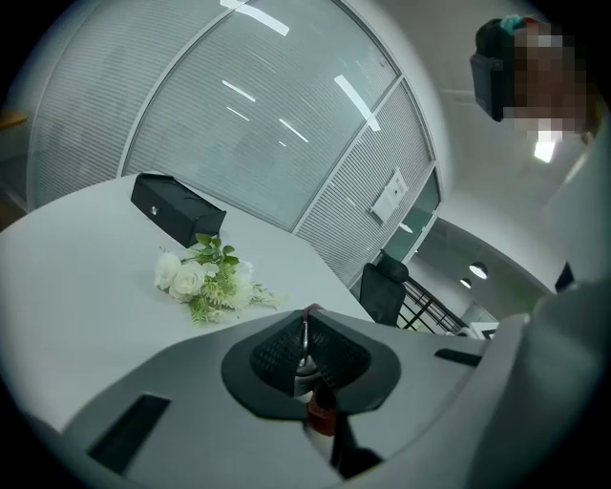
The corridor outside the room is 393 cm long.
The black box located at <177, 209> to point <331, 258>, how far? A rough figure will do. -> about 120 cm
Is the gap between the camera and point <177, 241> smaller than 50 cm? (Y/N) -> Y
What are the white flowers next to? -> They are next to a black box on the table.
how far between point <362, 300> and point <262, 248>
A rough figure will do. -> about 70 cm
Depth ordering question: the black box located at <177, 209> in front of point <262, 248> relative to the camera? (Y/N) -> Y
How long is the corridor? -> 393 cm
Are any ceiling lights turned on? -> Yes, some are lit.
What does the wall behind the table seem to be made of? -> It seems to be made of glass panels with blinds or stripes.
